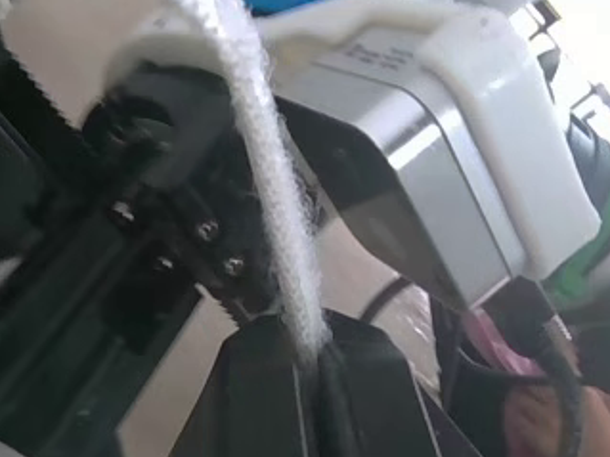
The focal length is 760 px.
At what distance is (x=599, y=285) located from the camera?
0.270 metres

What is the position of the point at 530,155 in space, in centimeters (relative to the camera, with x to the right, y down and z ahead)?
(3.3, -1.0, 11.6)

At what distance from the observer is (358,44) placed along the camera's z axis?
0.405 feet

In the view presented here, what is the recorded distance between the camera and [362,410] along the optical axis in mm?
69

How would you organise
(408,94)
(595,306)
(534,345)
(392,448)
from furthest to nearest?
(595,306) → (534,345) → (408,94) → (392,448)

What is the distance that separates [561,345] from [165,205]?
99 millimetres

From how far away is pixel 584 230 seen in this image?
0.124 metres

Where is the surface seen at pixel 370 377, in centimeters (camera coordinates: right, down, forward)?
(0.6, 1.5, 7.4)

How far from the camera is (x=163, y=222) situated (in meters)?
0.141

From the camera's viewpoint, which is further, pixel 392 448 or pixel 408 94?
pixel 408 94

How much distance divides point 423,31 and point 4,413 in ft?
0.319

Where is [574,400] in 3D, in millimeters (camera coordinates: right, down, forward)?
(66, 42, 187)

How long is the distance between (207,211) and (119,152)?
0.027 meters

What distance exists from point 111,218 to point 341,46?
55mm

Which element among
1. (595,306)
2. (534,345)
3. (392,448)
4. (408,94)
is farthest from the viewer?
(595,306)

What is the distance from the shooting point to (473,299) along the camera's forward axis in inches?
4.74

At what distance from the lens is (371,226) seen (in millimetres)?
133

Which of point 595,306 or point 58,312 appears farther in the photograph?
point 595,306

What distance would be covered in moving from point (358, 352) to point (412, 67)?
0.051 metres

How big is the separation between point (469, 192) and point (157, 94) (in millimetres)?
67

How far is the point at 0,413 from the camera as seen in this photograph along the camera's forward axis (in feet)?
0.431

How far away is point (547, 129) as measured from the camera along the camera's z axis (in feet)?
0.383

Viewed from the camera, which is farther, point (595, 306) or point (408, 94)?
point (595, 306)
